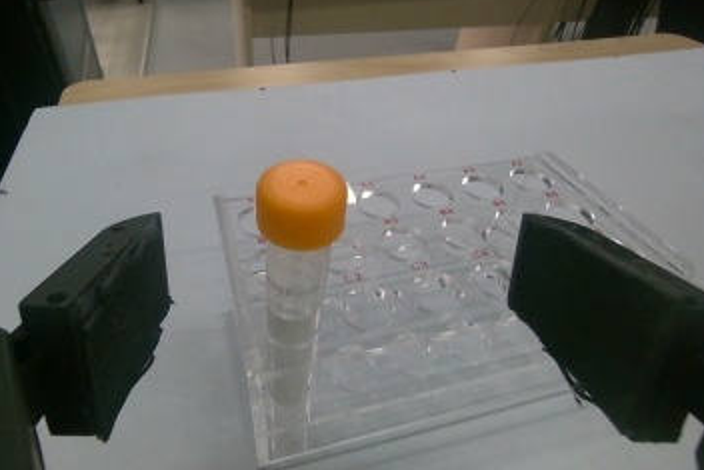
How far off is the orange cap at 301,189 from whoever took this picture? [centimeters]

9.7 centimeters.

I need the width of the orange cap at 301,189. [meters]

0.019 meters.

